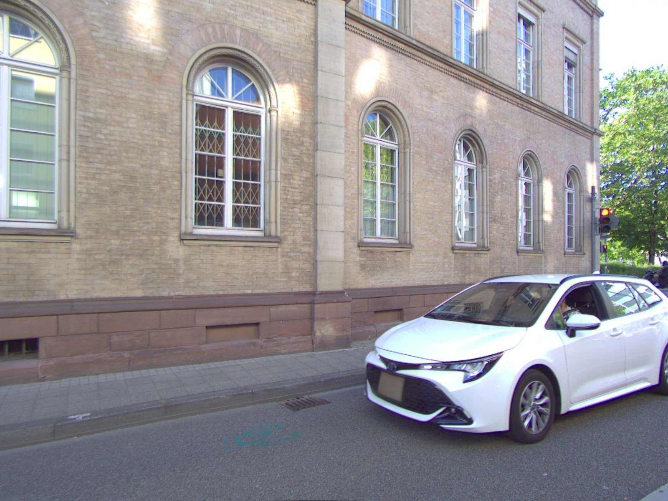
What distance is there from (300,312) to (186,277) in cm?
190

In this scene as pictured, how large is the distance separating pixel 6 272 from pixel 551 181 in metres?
13.9

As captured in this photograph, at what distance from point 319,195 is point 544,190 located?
9004 millimetres

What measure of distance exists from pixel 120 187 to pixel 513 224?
10.1 meters

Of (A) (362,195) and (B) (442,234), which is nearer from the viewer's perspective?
(A) (362,195)

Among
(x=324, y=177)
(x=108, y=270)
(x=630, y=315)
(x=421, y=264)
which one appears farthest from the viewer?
(x=421, y=264)

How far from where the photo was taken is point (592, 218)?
14481 mm

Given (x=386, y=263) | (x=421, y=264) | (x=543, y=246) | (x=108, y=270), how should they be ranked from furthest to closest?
(x=543, y=246) > (x=421, y=264) > (x=386, y=263) > (x=108, y=270)

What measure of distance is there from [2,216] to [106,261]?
1.29 metres

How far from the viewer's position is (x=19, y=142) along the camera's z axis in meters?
5.42

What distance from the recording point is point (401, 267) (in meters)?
8.72

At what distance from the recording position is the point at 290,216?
22.2ft

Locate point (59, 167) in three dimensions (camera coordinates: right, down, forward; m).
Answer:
(-3.51, -1.02, 5.13)

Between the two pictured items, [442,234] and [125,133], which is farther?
[442,234]

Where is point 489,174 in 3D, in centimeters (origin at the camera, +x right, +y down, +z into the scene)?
(407, -190, 1094)

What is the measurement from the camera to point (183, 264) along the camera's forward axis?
5895mm

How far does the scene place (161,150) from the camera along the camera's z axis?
575 centimetres

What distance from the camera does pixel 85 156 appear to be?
17.2 feet

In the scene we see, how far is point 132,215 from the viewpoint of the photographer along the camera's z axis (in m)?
5.57

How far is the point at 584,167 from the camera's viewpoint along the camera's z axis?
48.6 ft

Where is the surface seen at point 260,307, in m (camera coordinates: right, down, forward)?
(-1.15, 0.86, 6.41)

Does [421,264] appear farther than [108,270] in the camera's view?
Yes

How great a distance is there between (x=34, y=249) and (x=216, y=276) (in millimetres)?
2302
